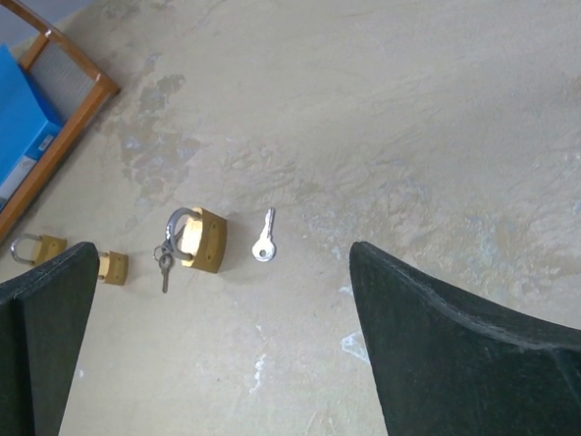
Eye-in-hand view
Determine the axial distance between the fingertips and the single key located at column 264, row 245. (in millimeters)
111 mm
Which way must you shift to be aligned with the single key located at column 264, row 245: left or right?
right
